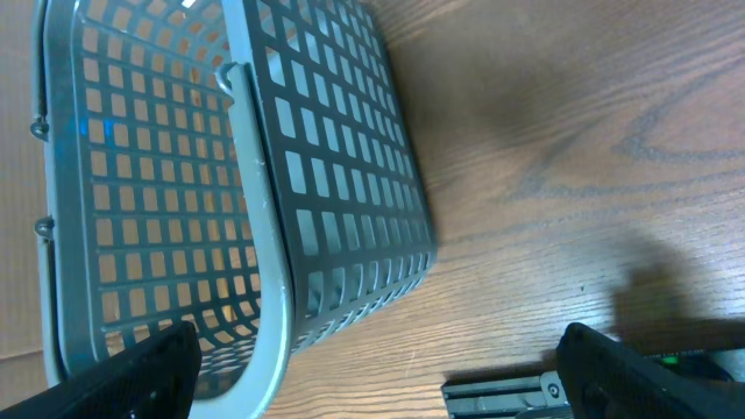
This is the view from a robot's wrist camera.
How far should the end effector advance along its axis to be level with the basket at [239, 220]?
35.6 cm
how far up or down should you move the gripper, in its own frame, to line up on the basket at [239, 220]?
down by 15.3 cm
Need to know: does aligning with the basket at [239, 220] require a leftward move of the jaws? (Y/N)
Y
